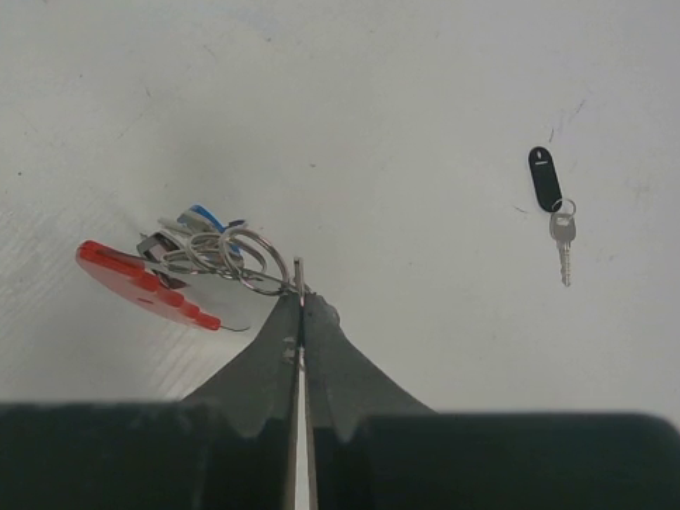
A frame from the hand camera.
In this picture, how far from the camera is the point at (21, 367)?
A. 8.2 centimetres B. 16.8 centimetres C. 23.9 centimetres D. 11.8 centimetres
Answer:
C
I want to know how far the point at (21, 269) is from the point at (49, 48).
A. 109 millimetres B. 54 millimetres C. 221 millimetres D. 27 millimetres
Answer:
A
